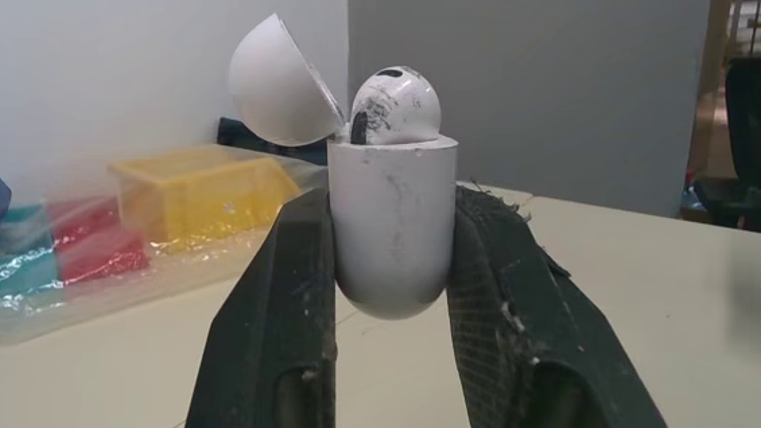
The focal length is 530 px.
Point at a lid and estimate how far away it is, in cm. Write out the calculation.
Pixel: (283, 101)
Edges: (242, 40), (310, 141)
Span in the image = √((310 - 242)² + (141 - 40)²) = 122 px
Real span ≈ 1.9 cm
Depth = focal length × real span / span in the image = 530 × 1.9 / 122 = 8.3 cm
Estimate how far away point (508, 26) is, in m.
0.822
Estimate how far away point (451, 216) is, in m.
0.083
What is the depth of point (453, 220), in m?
0.084
